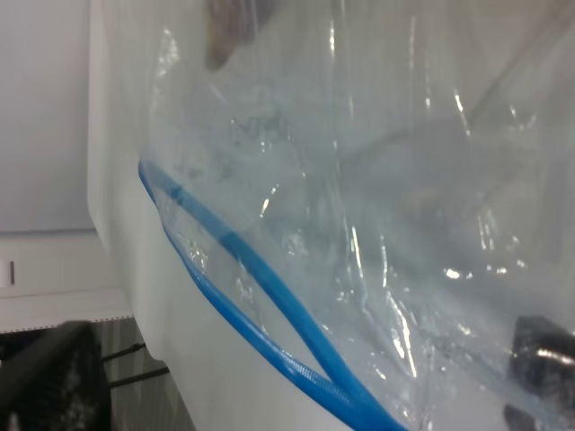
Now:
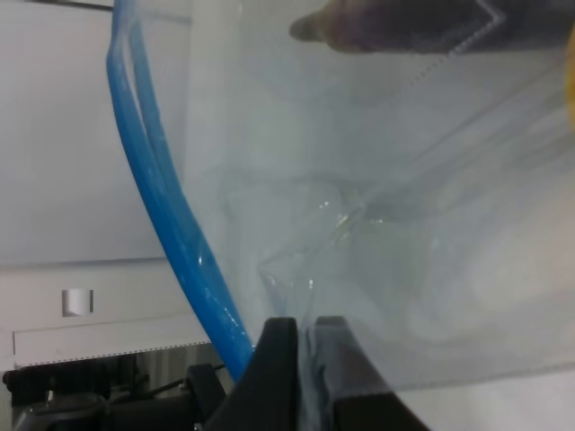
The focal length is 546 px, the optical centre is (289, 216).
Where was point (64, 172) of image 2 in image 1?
out of view
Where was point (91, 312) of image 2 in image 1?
[12, 285]
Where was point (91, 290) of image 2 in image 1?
[11, 261]
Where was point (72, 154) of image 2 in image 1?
out of view
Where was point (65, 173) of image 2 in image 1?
out of view
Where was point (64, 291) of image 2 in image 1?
out of view
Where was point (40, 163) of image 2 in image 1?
out of view
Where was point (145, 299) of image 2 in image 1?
[71, 272]
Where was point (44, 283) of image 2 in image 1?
out of view
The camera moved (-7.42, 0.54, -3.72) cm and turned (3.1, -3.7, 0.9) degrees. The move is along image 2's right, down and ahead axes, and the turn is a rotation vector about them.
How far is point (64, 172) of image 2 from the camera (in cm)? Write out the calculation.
In image 1: out of view, so can't triangulate
Estimated depth ~ 86.5 cm
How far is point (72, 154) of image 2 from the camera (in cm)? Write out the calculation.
In image 1: out of view, so can't triangulate
Estimated depth ~ 85.4 cm
